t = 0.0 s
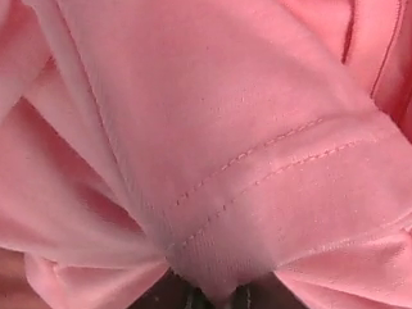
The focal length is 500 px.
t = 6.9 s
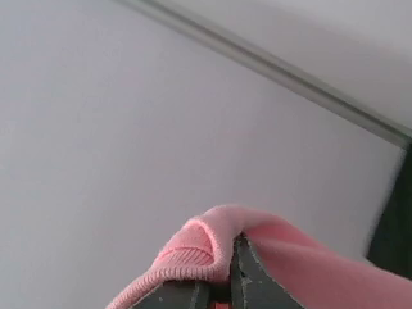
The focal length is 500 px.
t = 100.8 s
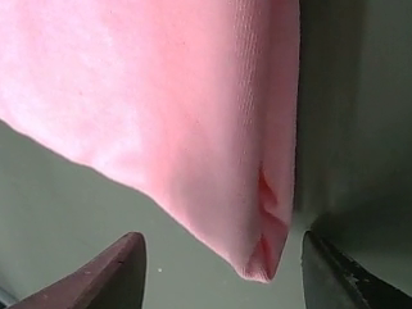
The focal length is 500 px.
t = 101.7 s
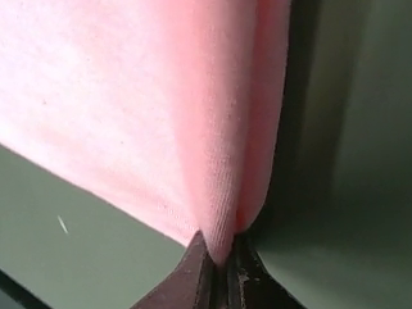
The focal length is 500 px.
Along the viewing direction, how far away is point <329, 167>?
~11.3 cm
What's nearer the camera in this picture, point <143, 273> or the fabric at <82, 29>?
the fabric at <82, 29>
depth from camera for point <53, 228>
~25.7 cm
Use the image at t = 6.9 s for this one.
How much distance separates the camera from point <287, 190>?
~81.5 cm
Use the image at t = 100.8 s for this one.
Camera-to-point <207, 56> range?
~11.6 cm
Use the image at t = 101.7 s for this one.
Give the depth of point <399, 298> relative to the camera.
~12.1 cm
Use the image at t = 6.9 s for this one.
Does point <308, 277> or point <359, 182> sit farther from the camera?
point <359, 182>
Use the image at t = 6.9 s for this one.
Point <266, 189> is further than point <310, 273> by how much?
~65.3 cm
